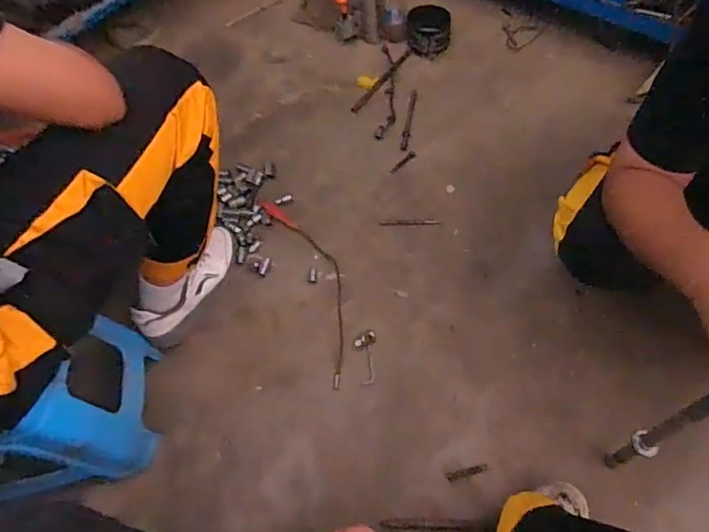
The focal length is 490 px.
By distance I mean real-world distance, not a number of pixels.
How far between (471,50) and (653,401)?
3.508 feet

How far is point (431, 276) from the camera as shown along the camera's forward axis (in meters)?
1.122

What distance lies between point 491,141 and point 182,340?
894mm

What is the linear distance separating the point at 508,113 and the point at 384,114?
34.1cm

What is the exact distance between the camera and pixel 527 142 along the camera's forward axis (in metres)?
1.233

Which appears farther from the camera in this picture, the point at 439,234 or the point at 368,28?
the point at 368,28

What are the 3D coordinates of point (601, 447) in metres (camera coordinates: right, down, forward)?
(0.457, 0.337, 0.849)

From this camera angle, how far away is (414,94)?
4.423 feet

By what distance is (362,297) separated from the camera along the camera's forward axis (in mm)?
1075

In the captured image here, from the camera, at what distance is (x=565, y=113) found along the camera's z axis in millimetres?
1242

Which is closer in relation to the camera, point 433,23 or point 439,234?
point 439,234

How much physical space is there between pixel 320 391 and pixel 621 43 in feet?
3.985

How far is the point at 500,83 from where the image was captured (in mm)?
1374

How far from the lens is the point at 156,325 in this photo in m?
1.047

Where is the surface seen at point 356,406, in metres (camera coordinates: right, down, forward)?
(0.008, 0.277, 0.962)

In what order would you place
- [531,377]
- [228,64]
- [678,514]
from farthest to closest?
[228,64] > [531,377] > [678,514]

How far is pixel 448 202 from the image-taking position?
1202 millimetres

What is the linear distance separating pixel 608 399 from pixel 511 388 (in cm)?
19.0

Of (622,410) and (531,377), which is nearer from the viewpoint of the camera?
(622,410)

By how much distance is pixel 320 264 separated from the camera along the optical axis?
1138 mm

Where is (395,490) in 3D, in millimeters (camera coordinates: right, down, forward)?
(79, 410, 882)

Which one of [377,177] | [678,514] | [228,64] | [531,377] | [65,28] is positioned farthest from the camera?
[228,64]

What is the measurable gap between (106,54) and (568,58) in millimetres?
1350
